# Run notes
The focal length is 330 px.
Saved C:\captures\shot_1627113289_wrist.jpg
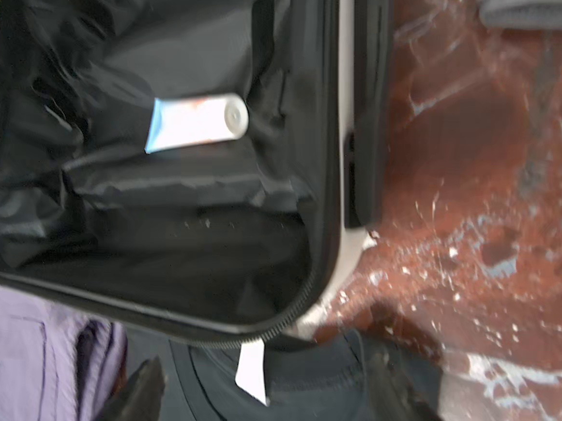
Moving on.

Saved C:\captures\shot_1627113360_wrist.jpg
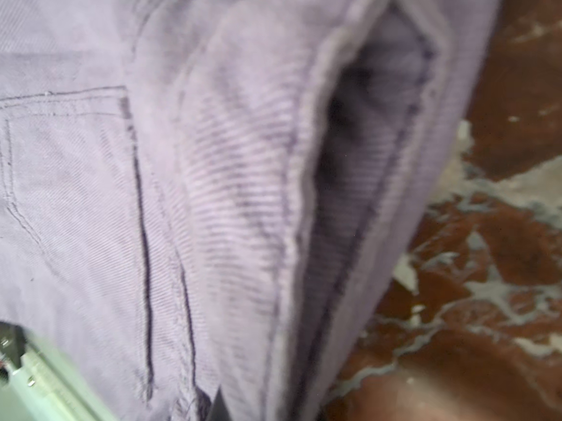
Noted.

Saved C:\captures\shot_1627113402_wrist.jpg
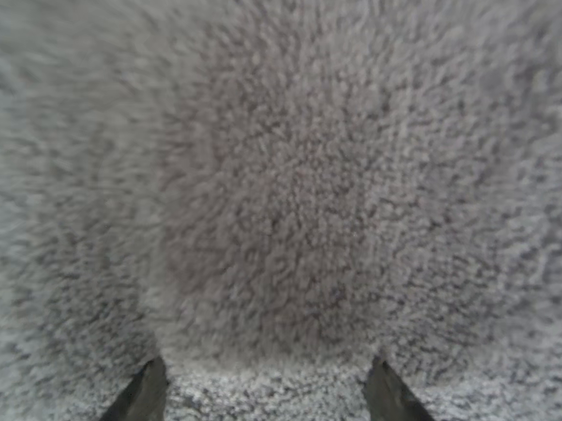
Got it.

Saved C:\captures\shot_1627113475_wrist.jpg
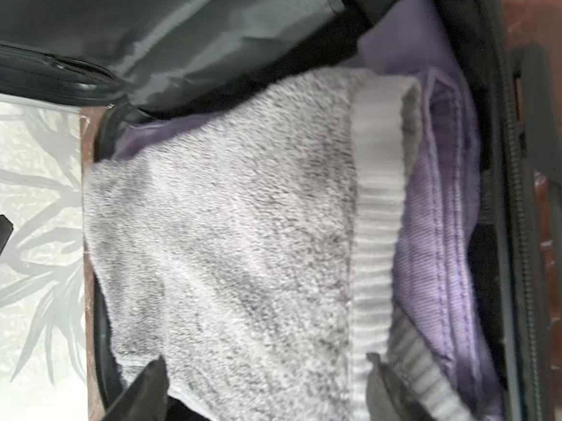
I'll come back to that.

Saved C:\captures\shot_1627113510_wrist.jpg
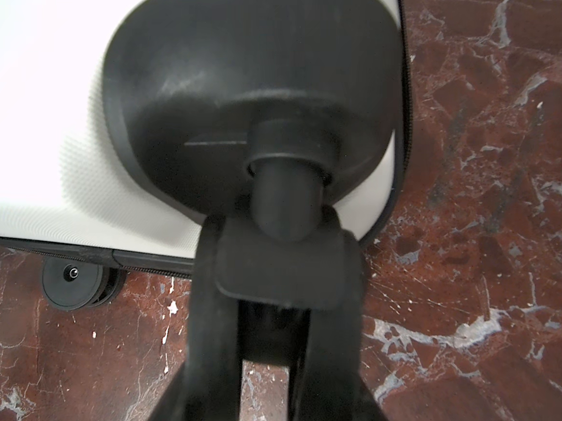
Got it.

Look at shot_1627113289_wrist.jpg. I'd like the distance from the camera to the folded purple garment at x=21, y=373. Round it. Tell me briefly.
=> I'd say 39 centimeters.
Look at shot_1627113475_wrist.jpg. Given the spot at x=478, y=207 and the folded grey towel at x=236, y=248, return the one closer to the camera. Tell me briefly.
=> Pretty sure it's the spot at x=478, y=207.
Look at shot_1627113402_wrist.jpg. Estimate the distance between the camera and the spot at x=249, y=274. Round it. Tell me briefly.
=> The spot at x=249, y=274 sits about 9 centimeters away.
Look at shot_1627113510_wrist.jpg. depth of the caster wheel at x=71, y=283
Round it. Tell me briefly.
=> Estimated at 27 centimeters.
